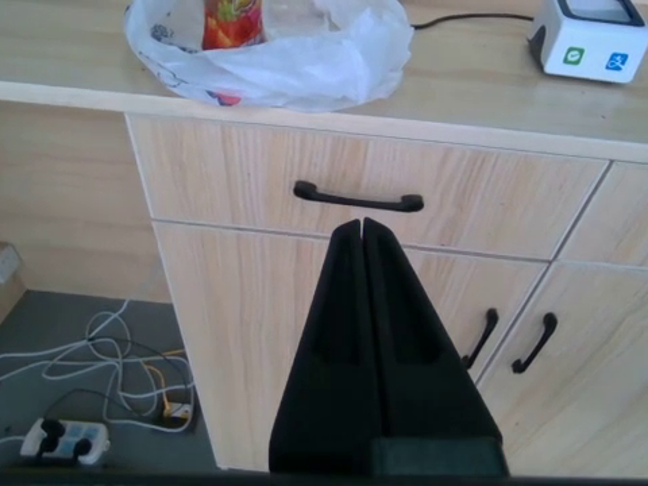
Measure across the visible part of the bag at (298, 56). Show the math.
Physical size ≈ 22.1 cm
Edge pixels: (138, 56), (409, 56)
Apparent size = 409 - 138 = 271 px
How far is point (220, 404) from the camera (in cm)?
77.1
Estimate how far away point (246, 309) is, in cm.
58.5
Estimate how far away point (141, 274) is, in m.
1.260
